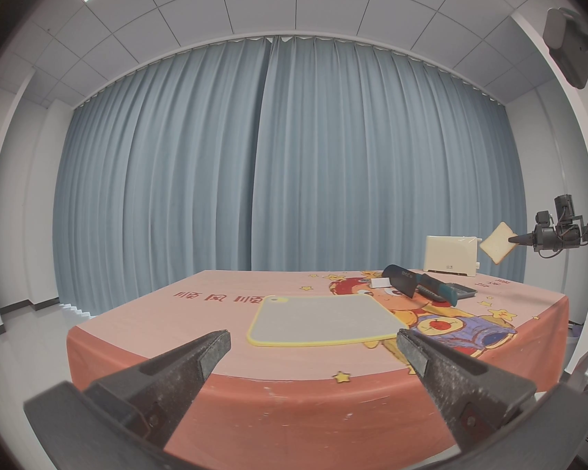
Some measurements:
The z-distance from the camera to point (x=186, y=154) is 1.22 meters.
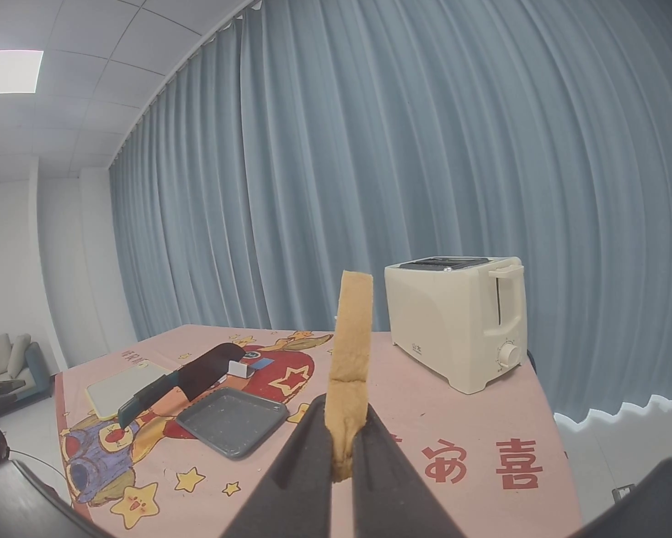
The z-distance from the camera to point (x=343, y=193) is 1.05 meters.
